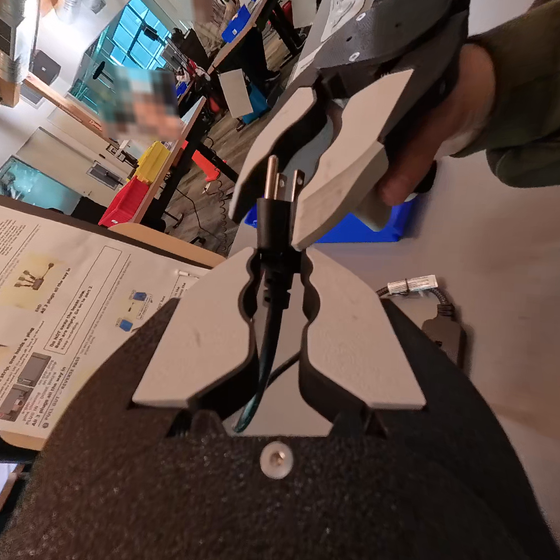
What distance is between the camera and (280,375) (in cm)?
44.3

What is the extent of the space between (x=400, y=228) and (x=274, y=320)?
0.303 meters

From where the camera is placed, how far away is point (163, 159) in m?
1.799

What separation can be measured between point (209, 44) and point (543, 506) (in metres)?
4.223

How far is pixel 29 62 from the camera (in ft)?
14.570

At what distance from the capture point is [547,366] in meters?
0.245

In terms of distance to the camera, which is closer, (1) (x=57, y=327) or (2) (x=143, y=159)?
(1) (x=57, y=327)

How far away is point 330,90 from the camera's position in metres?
0.156

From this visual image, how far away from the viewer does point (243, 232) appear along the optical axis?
75.7 centimetres

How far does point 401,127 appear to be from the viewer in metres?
0.111

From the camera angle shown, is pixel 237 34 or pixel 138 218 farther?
pixel 237 34

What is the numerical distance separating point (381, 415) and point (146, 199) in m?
1.877

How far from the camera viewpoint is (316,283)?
0.100m

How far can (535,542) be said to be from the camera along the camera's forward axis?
0.044m

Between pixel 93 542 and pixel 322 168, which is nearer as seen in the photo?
pixel 93 542

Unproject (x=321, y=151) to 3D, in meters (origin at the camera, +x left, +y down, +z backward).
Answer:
(-0.028, -0.087, -0.181)

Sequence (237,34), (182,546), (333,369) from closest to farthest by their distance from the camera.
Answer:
(182,546)
(333,369)
(237,34)

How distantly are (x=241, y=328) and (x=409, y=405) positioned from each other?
47 mm

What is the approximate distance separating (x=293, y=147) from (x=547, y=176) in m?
0.179

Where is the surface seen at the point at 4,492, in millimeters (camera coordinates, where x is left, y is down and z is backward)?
(1154, 888, -1160)

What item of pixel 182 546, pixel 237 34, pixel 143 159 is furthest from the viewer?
pixel 237 34

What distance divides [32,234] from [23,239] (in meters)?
0.014

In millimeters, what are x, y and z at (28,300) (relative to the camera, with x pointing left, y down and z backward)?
(361, 29, -391)
